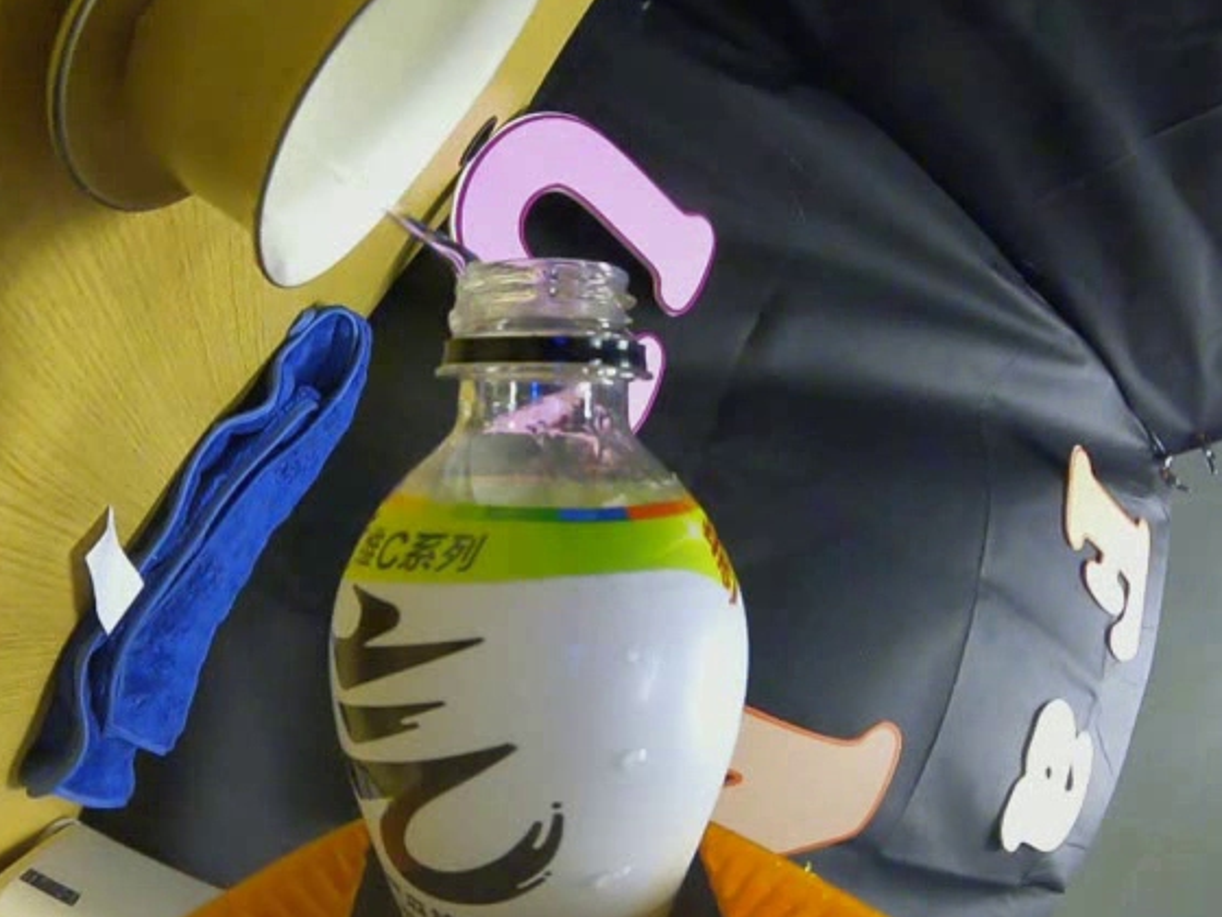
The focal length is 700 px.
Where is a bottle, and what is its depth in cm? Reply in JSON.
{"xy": [537, 621], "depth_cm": 8.2}
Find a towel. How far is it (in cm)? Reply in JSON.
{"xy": [121, 680], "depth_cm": 29.6}
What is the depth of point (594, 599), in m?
0.083
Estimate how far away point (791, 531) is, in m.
0.676
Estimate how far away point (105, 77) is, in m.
0.077
